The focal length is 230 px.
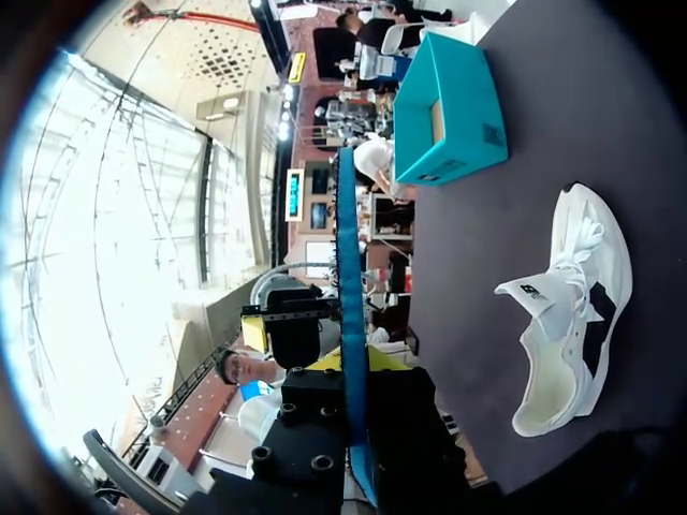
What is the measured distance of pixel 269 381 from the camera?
0.94 metres

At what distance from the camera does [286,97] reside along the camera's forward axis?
5037 mm

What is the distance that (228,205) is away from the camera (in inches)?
209.10

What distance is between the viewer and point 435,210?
2.284 ft

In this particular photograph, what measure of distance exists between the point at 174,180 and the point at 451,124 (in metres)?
5.63

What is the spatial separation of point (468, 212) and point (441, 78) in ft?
1.04

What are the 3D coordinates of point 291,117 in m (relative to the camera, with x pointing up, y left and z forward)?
(4.363, 2.014, 5.494)

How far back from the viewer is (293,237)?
6.79m

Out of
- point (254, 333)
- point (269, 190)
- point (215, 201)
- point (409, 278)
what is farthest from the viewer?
point (269, 190)

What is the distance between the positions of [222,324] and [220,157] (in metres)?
4.39

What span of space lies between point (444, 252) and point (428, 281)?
0.15 metres

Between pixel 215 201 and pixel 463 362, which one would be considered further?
pixel 215 201

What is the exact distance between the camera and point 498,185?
14.42 inches

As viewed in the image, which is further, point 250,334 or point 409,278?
point 409,278

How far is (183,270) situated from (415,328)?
5248mm

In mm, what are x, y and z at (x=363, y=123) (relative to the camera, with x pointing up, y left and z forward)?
(2832, -87, 3947)

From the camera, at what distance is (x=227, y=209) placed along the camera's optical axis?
17.407ft

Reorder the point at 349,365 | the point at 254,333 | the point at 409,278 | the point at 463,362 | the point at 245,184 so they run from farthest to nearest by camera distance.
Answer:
the point at 245,184 → the point at 409,278 → the point at 463,362 → the point at 254,333 → the point at 349,365

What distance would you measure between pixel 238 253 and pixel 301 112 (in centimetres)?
443.0

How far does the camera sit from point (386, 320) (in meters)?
2.91

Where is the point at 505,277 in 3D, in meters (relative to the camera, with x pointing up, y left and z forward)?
(-0.025, -0.275, 0.362)

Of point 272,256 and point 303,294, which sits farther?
point 272,256

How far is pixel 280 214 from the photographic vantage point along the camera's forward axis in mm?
6705
